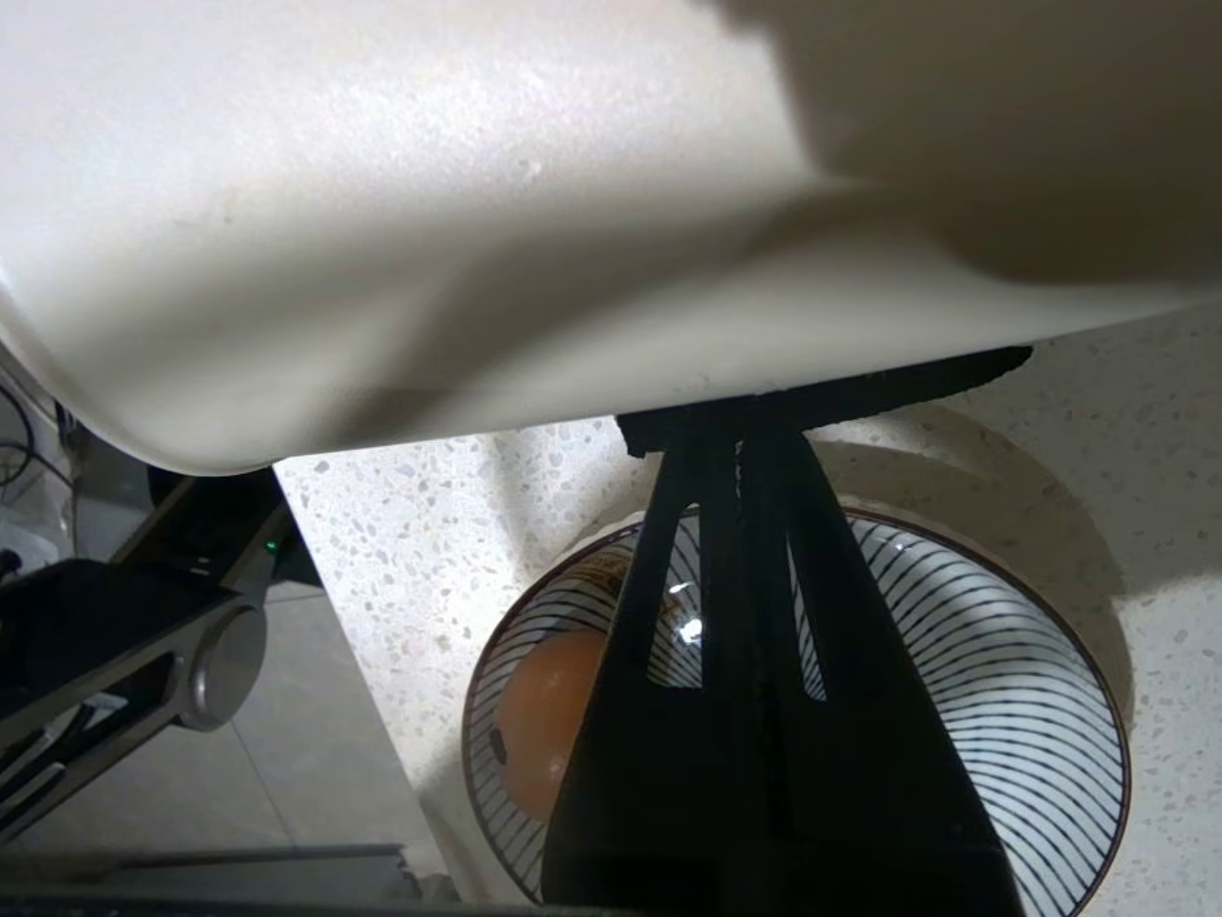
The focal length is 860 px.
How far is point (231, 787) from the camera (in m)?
1.394
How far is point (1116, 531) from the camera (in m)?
0.222
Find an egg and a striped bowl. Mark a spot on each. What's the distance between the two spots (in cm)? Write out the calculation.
Egg: pixel (535, 722), depth ~ 22.6 cm
Striped bowl: pixel (993, 692), depth ~ 21.7 cm
Offset in the image plane ~ 11.9 cm
Depth offset = 22.6 - 21.7 = 0.9 cm
Straight-line distance = sqrt(offset in the image plane**2 + depth offset**2) = sqrt(11.9**2 + 0.9**2) = 11.9 cm
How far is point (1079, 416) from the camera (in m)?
0.211
